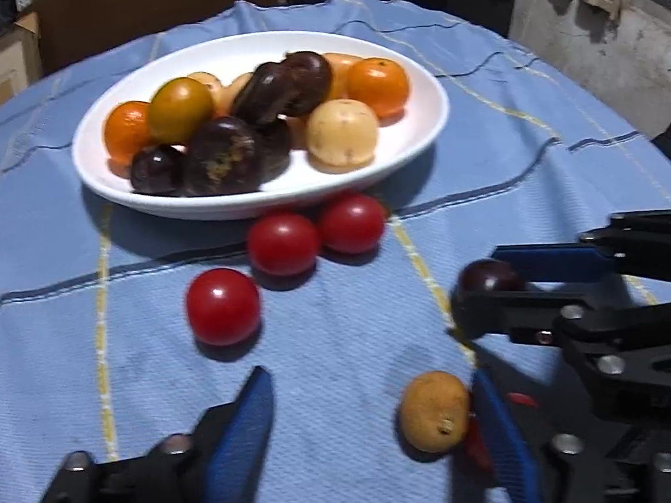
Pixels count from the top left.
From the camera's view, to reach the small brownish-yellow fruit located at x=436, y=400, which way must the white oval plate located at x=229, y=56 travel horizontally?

right

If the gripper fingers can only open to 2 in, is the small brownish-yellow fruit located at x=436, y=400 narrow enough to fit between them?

Yes.

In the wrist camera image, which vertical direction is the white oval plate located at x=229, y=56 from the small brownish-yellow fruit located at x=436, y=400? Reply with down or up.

up

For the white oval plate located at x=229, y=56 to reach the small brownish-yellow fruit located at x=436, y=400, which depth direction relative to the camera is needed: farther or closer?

closer

